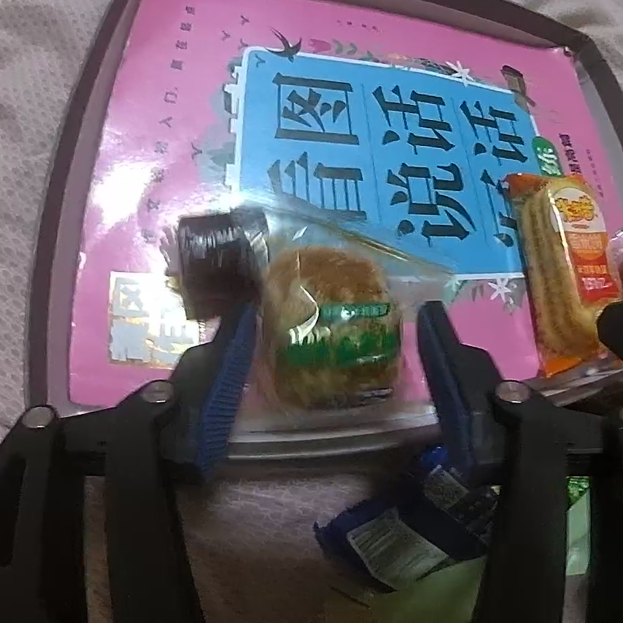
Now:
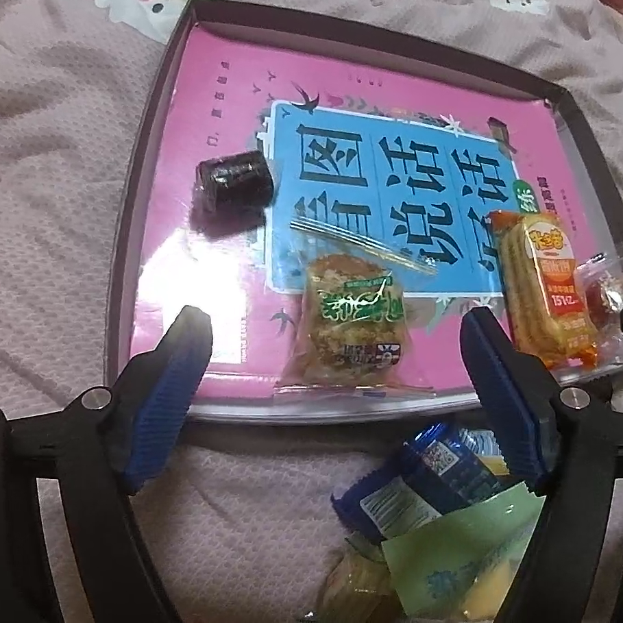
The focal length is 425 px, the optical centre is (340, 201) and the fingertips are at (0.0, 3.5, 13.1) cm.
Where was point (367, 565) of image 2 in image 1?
[352, 610]
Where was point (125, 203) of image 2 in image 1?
[57, 172]
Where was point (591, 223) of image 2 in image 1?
[620, 188]
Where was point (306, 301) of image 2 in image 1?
[276, 292]
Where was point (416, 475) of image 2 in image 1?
[415, 510]
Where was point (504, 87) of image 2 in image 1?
[519, 32]
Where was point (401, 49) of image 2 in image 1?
out of view
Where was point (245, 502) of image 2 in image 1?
[209, 536]
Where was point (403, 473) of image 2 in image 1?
[399, 506]
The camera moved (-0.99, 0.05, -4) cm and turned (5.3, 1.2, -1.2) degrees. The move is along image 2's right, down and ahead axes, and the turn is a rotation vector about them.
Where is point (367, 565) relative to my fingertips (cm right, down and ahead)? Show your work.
In image 1: (352, 610)
Lens distortion: too large to triangulate
Depth by eye ~ 11.3 cm
Right of the camera ~ 1.0 cm
Down from the camera ~ 13.3 cm
Offset = (right, down, depth) - fingertips = (1.0, 13.3, 11.3) - (0.0, 3.5, 13.1) = (1.0, 9.8, -1.8) cm
Between the fingers? no
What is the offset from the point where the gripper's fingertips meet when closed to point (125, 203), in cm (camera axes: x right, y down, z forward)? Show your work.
In image 1: (57, 172)
Lens distortion: too large to triangulate
Depth by eye ~ 15.1 cm
Right of the camera ~ -8.4 cm
Down from the camera ~ 0.1 cm
Offset = (right, down, depth) - fingertips = (-8.4, 0.1, 15.1) - (0.0, 3.5, 13.1) = (-8.4, -3.4, 2.0) cm
Between the fingers? no
